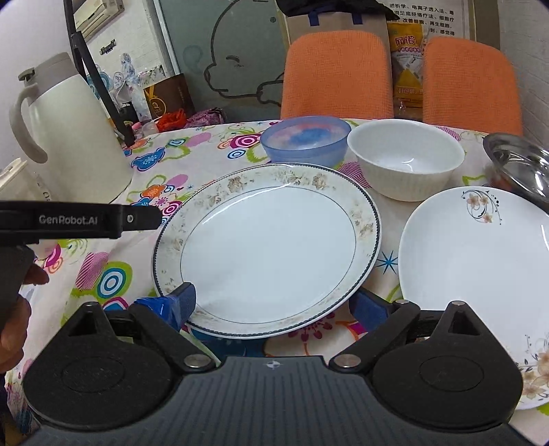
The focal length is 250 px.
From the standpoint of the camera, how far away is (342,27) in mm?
769

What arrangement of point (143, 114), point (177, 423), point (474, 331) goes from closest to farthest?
point (177, 423), point (474, 331), point (143, 114)

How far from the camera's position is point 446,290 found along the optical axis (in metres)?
0.14

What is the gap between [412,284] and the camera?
13.2 centimetres

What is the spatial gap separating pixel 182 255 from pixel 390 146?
0.23 metres

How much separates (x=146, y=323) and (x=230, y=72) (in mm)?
1551

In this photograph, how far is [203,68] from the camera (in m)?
1.32

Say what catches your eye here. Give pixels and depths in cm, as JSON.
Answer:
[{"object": "patterned plate", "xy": [268, 250], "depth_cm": 18.3}]

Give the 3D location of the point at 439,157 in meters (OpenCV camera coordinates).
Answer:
(0.166, -0.067, 0.215)

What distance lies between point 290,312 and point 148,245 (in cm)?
17.3

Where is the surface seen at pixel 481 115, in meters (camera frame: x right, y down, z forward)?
(0.628, -0.329, 0.534)

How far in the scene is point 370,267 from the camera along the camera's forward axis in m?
0.13

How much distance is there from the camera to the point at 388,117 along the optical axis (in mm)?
647

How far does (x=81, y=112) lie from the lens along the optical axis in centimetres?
25.5

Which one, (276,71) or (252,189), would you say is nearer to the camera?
(252,189)

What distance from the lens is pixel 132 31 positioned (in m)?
1.21

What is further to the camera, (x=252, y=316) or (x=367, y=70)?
(x=367, y=70)

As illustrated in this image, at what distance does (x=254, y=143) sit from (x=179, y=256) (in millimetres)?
229
